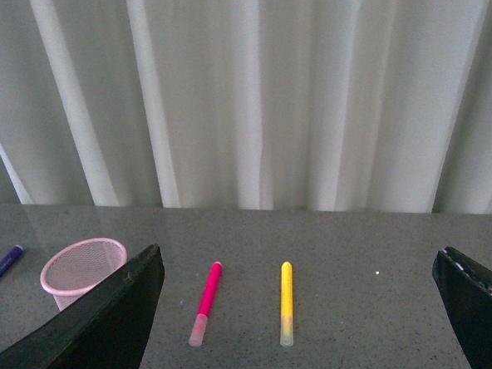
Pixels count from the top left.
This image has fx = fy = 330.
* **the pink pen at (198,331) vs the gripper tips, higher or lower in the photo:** Lower
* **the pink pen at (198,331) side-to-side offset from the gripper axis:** Left: 9.3 cm
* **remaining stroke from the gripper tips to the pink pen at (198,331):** 18.4 cm
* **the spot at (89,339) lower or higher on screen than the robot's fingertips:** Lower
